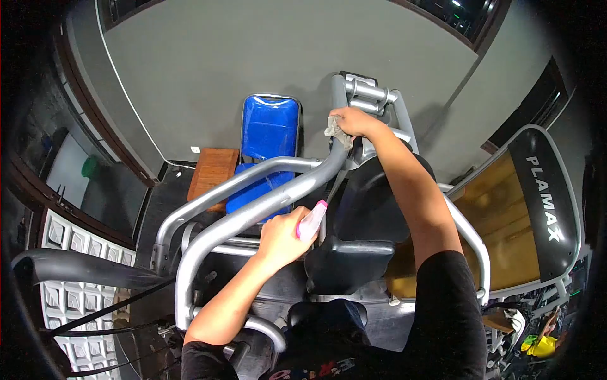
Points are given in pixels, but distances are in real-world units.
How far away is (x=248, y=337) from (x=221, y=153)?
1.509 meters

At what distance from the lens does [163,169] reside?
1.481 m

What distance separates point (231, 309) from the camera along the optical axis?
0.285 m

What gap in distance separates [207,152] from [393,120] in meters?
1.240

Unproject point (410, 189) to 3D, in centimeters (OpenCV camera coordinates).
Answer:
(17.7, -1.7, 28.1)

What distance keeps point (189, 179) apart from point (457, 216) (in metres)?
1.944

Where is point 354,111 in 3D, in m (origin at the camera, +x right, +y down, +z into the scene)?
(0.116, -0.193, 0.382)

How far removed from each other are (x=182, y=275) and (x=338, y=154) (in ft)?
1.584

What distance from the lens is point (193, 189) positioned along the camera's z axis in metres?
1.205

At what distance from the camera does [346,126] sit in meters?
0.398

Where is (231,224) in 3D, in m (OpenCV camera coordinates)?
(-0.157, 0.056, 0.412)

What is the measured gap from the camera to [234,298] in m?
0.296

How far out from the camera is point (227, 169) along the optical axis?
1289 mm

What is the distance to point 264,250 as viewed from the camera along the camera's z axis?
332 millimetres

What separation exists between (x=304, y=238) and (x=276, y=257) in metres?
0.059

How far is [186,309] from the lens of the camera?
33.1 centimetres

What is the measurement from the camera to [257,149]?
1141 mm

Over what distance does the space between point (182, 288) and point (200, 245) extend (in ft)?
0.384
